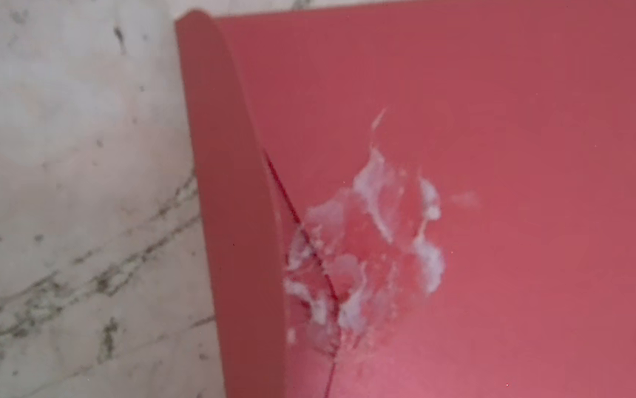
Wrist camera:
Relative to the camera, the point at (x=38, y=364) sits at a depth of 8.1 cm.
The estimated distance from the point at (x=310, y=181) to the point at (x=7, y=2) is 6.0 cm.
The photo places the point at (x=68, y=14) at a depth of 8.5 cm.
